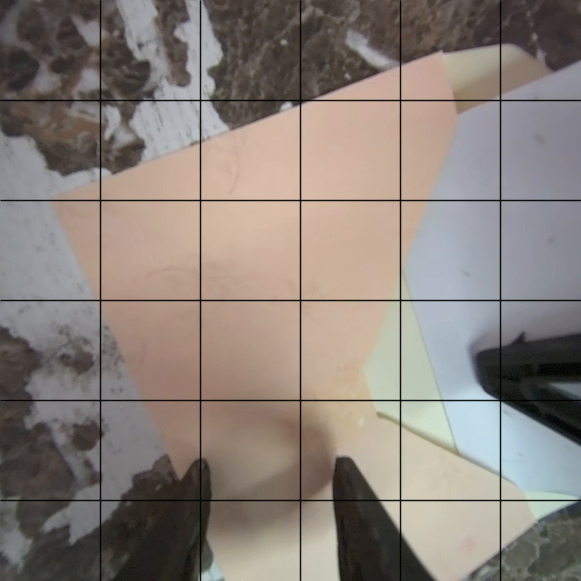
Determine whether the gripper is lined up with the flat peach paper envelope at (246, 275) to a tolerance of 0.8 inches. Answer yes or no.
No
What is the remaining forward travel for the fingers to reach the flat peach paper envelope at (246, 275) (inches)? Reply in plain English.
0.9 inches or so.
